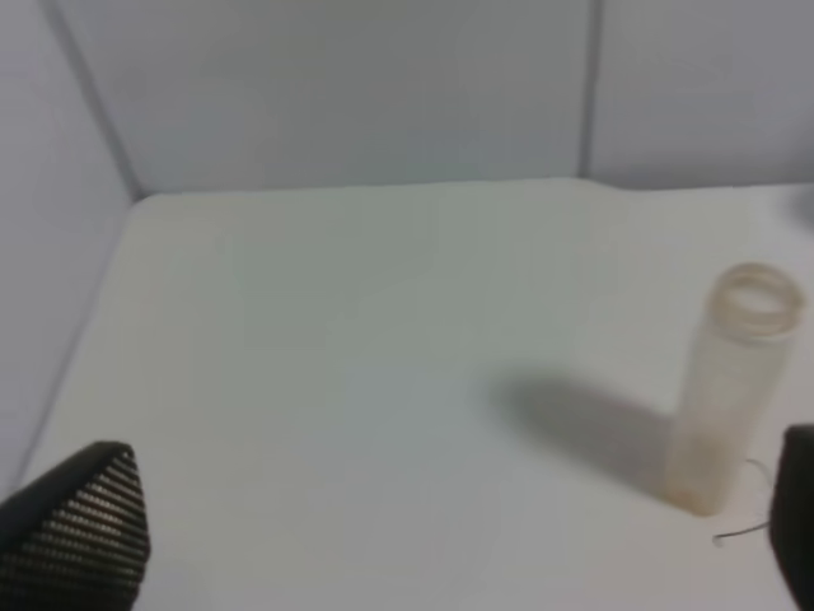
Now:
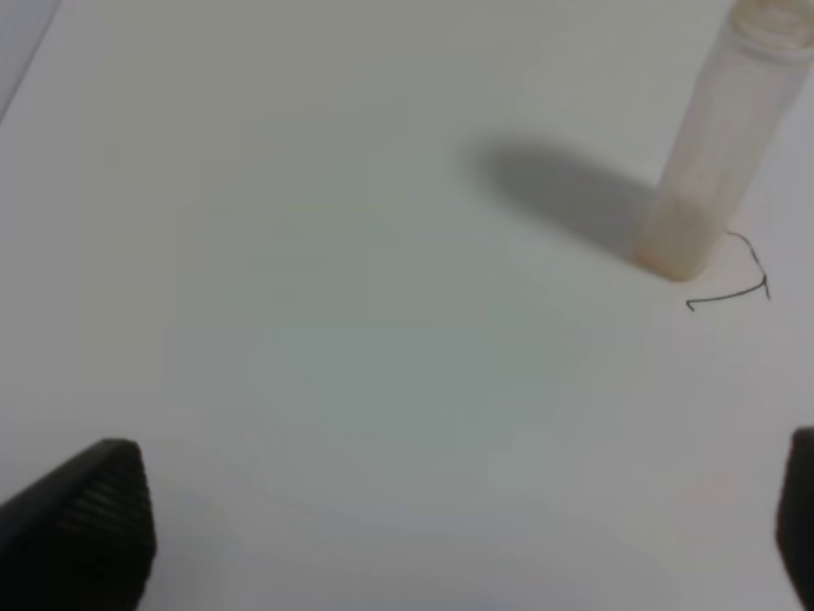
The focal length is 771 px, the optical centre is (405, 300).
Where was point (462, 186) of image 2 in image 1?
[486, 425]
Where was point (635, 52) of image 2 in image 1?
[635, 270]
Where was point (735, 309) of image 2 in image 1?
[761, 543]
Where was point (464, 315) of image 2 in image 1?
[500, 568]
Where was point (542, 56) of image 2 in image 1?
[549, 281]
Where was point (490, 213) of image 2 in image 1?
[515, 452]
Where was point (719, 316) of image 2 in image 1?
[746, 552]
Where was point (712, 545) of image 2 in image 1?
out of view
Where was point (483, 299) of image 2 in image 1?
[517, 549]
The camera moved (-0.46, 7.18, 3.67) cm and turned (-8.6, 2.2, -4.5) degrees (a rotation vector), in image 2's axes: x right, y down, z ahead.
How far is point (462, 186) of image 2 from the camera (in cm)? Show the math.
Same point in image 1: (486, 425)
Lens distortion: small
With the camera's turn undone = (486, 425) rotated by (8.6, -2.2, 4.5) degrees = (450, 313)
Shift in y = 313 - 186 = 127 px
Pixels from centre = 313 - 300 = 13 px
Depth = (focal length × move down - pixels from centre × move ahead) / shift = (771 × 7.18 - 13 × 3.67) / 127 = (5535.78 - 47.71) / 127 = 5488.07 / 127 = 43.2 cm
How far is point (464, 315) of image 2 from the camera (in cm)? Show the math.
Same point in image 1: (500, 568)
Lens distortion: small
With the camera's turn undone = (500, 568) rotated by (8.6, -2.2, 4.5) degrees = (451, 448)
Shift in y = 448 - 315 = 133 px
Pixels from centre = 448 - 300 = 148 px
Depth = (focal length × move down - pixels from centre × move ahead) / shift = (771 × 7.18 - 148 × 3.67) / 133 = (5535.78 - 543.16) / 133 = 4992.62 / 133 = 37.5 cm
